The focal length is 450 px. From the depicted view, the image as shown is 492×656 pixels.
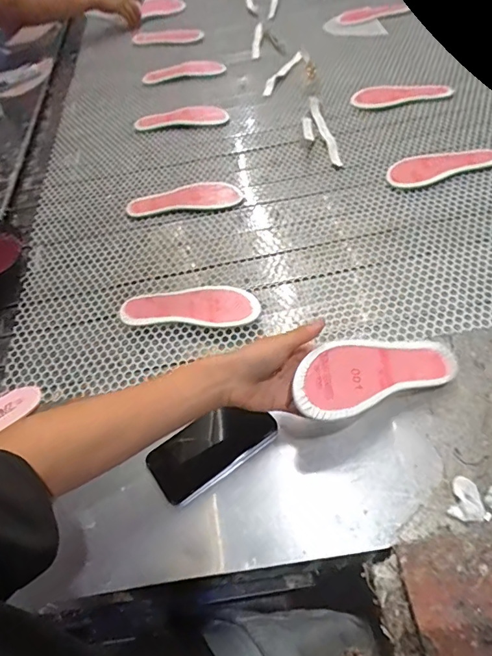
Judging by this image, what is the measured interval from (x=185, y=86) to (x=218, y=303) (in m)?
0.804

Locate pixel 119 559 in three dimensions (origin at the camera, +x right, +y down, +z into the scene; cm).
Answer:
(-14.2, 25.9, 50.4)

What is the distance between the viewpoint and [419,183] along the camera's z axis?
33.84 inches

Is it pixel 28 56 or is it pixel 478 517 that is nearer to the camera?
pixel 478 517

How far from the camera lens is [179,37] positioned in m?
1.347

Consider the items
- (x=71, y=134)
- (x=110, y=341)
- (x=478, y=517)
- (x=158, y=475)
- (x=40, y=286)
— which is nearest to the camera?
(x=478, y=517)

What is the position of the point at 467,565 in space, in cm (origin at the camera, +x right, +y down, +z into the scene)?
(21.7, 23.2, 44.0)

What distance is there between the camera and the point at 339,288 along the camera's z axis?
0.752 meters

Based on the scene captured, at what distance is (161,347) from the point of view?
0.739 m

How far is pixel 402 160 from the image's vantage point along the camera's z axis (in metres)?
0.910

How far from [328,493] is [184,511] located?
0.170 meters

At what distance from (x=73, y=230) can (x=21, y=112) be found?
1.625 feet

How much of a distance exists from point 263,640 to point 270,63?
4.288 ft

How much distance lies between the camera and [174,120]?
3.577 ft

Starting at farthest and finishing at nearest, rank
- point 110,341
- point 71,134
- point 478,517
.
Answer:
point 71,134 → point 110,341 → point 478,517

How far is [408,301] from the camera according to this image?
71.7cm

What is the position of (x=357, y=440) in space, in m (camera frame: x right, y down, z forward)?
(0.139, 0.139, 0.557)

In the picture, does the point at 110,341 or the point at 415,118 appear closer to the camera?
the point at 110,341

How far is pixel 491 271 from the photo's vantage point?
0.732 metres

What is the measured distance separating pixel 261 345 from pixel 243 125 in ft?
2.528

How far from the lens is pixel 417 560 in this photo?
0.449 meters

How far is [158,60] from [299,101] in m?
0.517

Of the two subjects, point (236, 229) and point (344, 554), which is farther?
point (236, 229)
